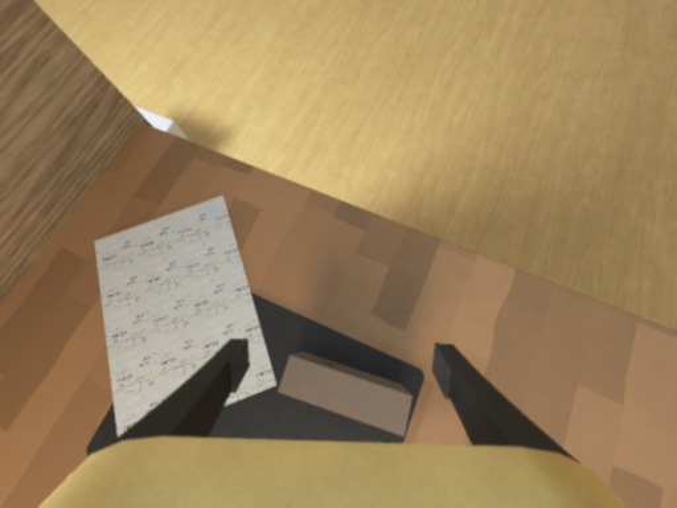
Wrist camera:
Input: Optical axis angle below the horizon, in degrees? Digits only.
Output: 73
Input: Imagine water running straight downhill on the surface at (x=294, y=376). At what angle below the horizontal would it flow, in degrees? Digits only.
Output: 0
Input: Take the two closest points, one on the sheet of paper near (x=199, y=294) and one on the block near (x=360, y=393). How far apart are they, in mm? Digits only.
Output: 21
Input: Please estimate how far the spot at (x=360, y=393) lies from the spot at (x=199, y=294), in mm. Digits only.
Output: 266
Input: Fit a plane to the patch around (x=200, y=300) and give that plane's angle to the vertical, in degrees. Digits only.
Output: 90
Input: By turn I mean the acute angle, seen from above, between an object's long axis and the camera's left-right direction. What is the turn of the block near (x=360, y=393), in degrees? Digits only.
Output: 17
